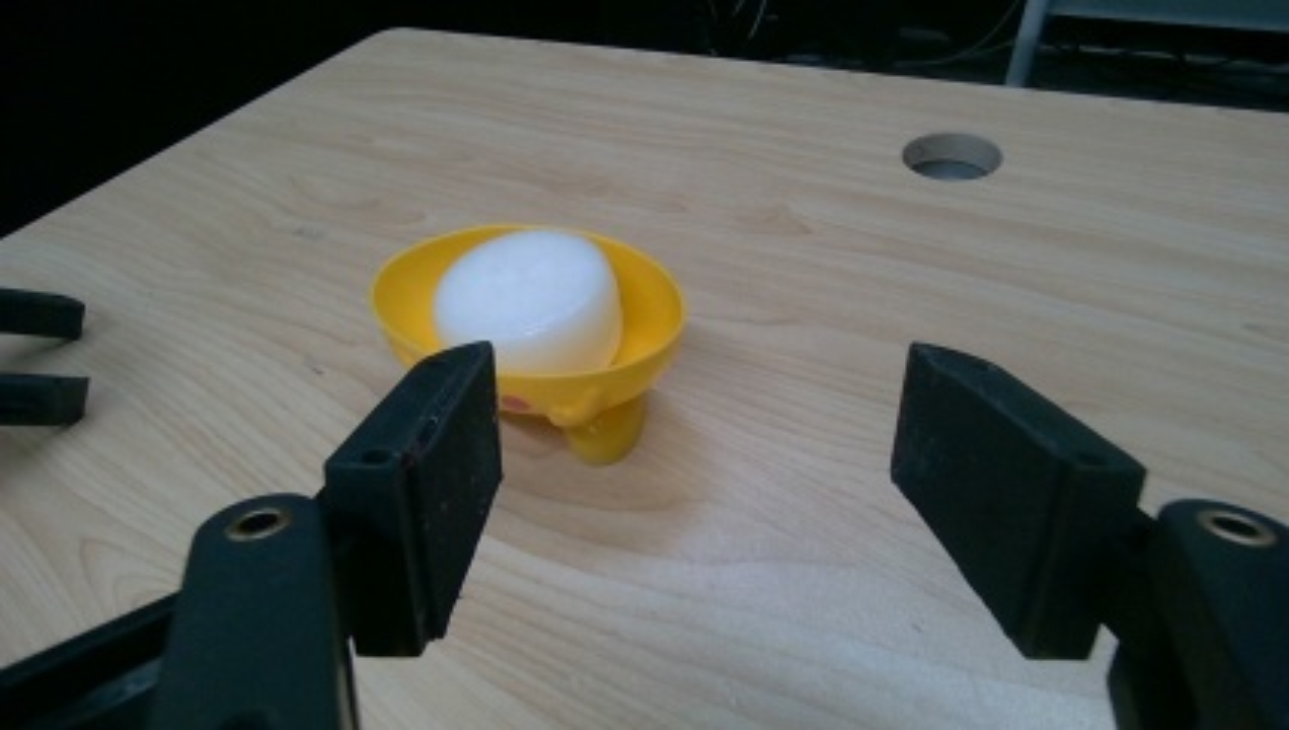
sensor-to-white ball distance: 0.22 metres
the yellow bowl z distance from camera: 0.21 metres
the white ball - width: 0.06 metres
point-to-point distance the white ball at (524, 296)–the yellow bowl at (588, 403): 0.04 metres
